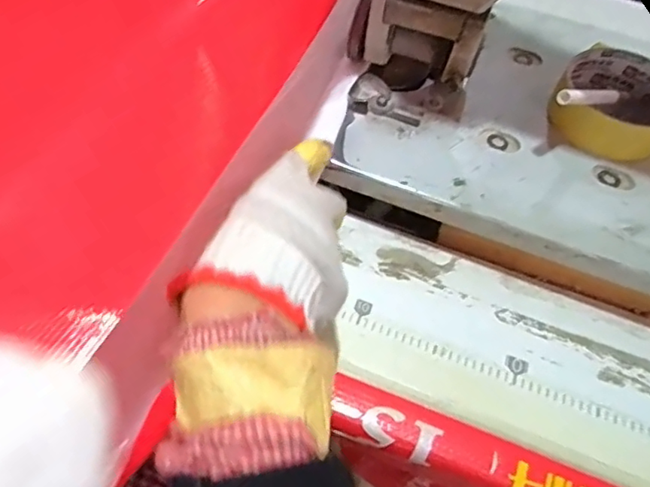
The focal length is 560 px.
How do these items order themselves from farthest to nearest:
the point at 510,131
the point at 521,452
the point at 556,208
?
the point at 510,131
the point at 556,208
the point at 521,452

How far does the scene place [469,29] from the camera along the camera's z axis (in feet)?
1.138

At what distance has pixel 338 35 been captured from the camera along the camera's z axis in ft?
1.413

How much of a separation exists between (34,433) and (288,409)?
104 mm

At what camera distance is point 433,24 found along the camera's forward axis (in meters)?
0.354

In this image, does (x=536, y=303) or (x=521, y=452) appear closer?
(x=521, y=452)

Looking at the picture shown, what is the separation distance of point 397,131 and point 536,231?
0.112 meters

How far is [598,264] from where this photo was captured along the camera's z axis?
0.348 meters

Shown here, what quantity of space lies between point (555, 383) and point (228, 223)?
0.227m

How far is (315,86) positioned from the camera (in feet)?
1.306

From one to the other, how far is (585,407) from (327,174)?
0.697 ft

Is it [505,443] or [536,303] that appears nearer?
[505,443]

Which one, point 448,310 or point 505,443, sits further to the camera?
point 448,310

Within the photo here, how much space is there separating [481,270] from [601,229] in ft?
0.255

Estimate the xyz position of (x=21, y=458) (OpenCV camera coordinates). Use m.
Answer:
(-0.069, 0.049, 0.123)

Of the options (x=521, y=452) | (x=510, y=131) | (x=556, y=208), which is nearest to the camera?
(x=521, y=452)

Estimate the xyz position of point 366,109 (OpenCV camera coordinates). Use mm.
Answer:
(28, -93, 392)

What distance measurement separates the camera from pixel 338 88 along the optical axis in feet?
1.307

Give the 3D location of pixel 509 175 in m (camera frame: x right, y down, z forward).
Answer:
(0.121, -0.045, 0.376)

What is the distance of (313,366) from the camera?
0.756 feet

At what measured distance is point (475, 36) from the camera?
35.0 centimetres

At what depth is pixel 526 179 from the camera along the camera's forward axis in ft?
1.229

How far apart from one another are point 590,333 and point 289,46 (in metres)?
0.264
